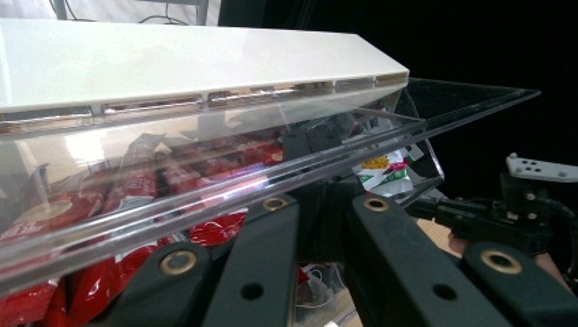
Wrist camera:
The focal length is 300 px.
<question>Tell me which of the cream-white lid @ (169, 61) and the green-and-white sachet @ (383, 176) is more distant from the lens.</question>
<answer>The green-and-white sachet</answer>
<question>How far back from the lens is the spot at (292, 93)?</question>
<answer>0.185 meters</answer>
<question>How far back is the spot at (405, 48) relative to the spot at (49, 285), as seen by the camera?</question>
<answer>1.038 meters</answer>
